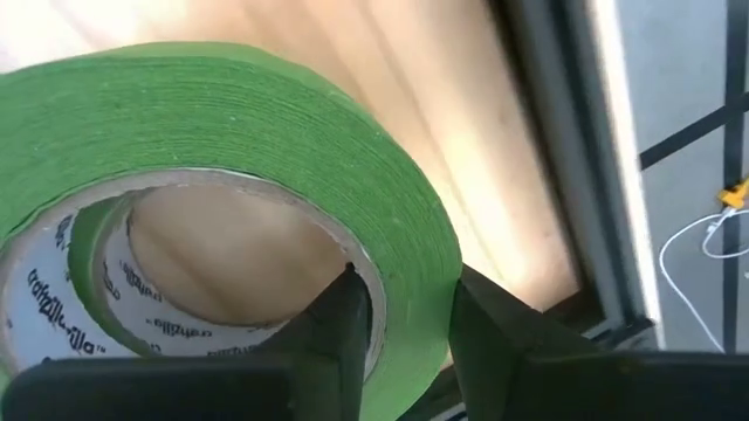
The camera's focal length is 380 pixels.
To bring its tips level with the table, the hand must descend 0.040 meters.
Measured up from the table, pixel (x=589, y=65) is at 0.019 meters.
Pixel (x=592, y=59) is 0.019 meters above the table.
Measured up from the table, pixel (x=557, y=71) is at 0.019 meters.
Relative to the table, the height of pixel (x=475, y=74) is 0.000 meters.
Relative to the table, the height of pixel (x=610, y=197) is 0.019 meters.
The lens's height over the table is 0.124 meters.
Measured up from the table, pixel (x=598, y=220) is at 0.020 meters.
